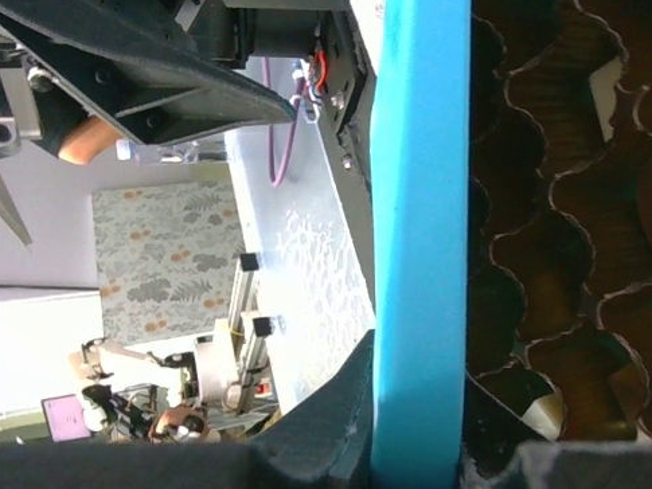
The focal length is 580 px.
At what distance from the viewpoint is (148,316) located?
222.2 cm

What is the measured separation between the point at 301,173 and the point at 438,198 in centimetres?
54.4

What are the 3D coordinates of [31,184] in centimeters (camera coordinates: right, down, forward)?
(-113.3, -22.9, 245.7)

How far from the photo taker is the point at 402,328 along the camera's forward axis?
0.278 feet

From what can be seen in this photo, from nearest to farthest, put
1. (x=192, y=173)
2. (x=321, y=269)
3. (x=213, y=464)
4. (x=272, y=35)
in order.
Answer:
(x=213, y=464), (x=272, y=35), (x=321, y=269), (x=192, y=173)

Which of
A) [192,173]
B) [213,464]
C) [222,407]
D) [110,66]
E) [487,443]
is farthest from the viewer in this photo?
[192,173]

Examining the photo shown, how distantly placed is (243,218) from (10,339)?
8.031ft

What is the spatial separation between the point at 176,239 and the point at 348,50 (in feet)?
6.748

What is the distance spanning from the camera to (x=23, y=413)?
10.535ft

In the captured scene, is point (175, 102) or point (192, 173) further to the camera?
point (192, 173)

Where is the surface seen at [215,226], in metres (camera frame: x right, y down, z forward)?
(-0.439, -0.071, 2.480)

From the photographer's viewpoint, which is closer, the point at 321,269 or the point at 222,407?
the point at 321,269

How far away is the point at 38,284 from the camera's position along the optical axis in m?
2.289

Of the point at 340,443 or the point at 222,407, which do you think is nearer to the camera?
the point at 340,443

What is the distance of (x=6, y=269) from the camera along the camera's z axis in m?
2.292

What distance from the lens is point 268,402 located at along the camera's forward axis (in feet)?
3.688

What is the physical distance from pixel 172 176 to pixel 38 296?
693mm

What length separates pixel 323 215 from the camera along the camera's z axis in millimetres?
565

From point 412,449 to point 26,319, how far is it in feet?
9.318

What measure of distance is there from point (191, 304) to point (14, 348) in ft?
4.134

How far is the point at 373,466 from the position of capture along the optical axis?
0.082 m

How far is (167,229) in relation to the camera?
2.433m

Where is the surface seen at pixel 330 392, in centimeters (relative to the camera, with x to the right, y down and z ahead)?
(0.1, 2.5, 9.8)
